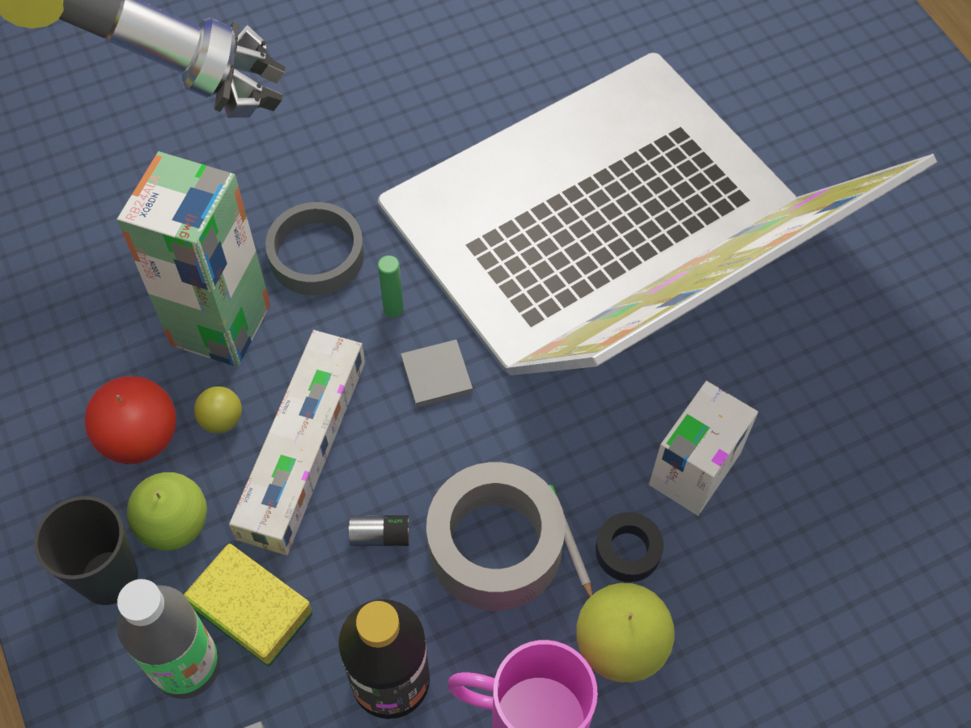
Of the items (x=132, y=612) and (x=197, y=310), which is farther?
(x=197, y=310)

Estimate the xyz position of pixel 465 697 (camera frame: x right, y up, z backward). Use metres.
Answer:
(-0.016, -0.261, -0.997)

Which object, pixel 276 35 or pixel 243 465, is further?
pixel 276 35

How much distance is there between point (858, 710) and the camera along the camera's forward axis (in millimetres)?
1027

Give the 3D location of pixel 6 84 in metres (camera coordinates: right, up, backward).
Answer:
(-0.504, 0.294, -1.340)

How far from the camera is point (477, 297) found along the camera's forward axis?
1.201m

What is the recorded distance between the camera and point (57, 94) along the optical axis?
133.4 centimetres

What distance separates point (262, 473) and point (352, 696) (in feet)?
0.659

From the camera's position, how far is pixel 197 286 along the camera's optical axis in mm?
1064

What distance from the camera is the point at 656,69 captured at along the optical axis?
1339 mm

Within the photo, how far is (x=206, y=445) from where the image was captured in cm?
113.9

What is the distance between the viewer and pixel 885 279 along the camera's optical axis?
48.32 inches

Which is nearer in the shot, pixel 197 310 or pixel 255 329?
pixel 197 310

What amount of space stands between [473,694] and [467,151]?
1.812 feet

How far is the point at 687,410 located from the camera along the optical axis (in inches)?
41.85

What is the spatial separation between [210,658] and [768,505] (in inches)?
19.23

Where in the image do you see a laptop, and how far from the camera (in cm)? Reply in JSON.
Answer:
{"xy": [607, 219], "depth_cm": 124.5}

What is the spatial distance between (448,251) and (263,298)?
18.2cm
